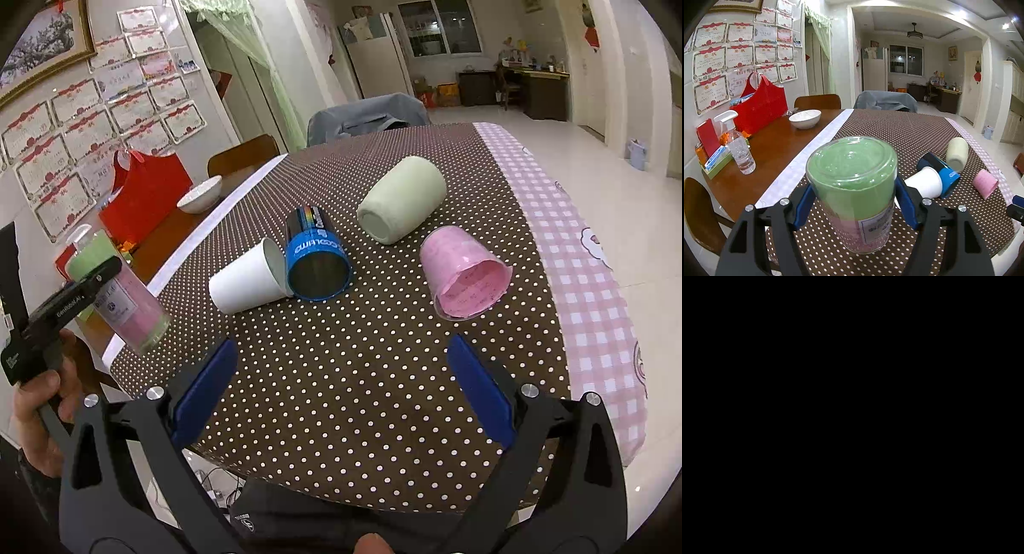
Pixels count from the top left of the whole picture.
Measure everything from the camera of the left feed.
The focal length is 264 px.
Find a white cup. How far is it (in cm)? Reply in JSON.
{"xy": [247, 283], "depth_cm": 26.9}
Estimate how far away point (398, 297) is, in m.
0.258
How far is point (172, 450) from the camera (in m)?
0.043
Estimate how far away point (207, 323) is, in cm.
31.4
